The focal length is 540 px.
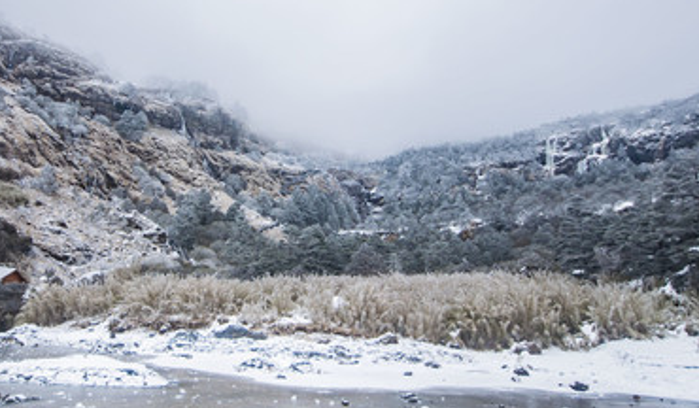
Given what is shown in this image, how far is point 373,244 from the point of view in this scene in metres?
27.9

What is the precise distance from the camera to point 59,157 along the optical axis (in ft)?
147

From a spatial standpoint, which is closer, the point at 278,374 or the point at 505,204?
the point at 278,374

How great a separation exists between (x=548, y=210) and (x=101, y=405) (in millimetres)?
43620

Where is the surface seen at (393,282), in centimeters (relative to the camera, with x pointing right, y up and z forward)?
(93, -178, 1310)

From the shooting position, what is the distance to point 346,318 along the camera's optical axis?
10.3 m

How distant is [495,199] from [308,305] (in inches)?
2416

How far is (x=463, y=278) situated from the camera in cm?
1323

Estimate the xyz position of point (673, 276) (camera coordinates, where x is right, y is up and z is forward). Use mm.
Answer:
(7146, -1577, 13912)

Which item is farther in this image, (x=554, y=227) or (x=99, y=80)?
(x=99, y=80)

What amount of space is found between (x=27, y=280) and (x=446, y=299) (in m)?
20.5

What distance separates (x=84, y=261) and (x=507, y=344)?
84.7 feet

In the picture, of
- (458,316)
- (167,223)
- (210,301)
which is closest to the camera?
(458,316)

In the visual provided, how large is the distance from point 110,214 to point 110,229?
11.0 feet

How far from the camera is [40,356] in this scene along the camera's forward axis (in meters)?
8.28

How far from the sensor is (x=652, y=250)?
49.5 ft

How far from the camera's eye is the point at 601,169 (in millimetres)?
65528

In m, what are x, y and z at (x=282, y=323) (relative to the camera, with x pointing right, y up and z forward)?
(-1.31, -2.24, 10.36)

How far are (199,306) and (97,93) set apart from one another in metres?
63.8

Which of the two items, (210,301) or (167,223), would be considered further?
(167,223)

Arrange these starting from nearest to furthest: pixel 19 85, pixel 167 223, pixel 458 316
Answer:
pixel 458 316, pixel 167 223, pixel 19 85

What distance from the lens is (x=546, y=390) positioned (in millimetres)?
6591

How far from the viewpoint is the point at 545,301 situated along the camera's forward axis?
9.46 metres
